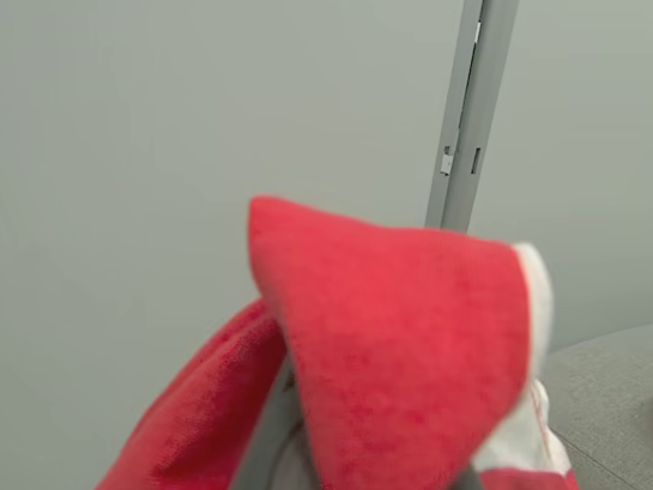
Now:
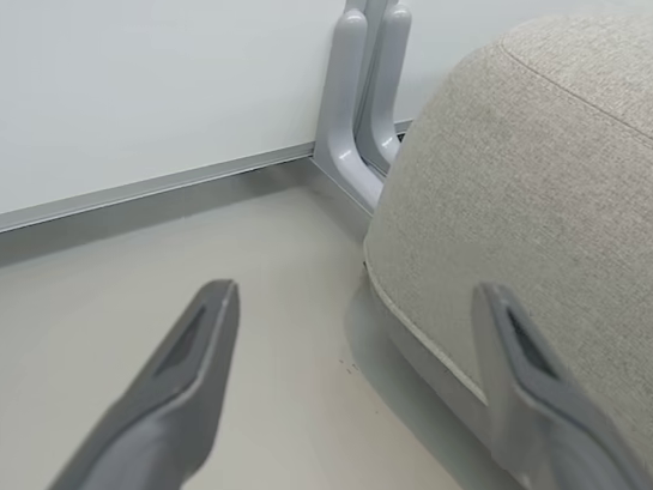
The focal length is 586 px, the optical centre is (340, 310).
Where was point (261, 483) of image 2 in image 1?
out of view
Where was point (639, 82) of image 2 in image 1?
[603, 429]
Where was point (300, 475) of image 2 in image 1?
out of view
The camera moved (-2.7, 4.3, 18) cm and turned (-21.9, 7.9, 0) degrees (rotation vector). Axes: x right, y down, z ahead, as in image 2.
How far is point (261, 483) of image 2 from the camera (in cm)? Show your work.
Same point in image 1: out of view, so can't triangulate
Estimated depth ≈ 50.7 cm
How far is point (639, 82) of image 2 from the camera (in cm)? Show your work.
Same point in image 1: (603, 429)
Lens distortion: small
Corrected for the turn = (603, 429) rotated by (21.9, -7.9, 0) degrees = (510, 202)
Shift in x = 510 − 639 = -129 px
Pixels from centre = 510 − 340 = 170 px
Depth = (focal length × move right − pixels from centre × move ahead) / shift = (586 × (-2.7) − 170 × 18) / (-129) = (-1582.2 − 3060) / (-129) = -4642.2 / (-129) = 36.0 cm
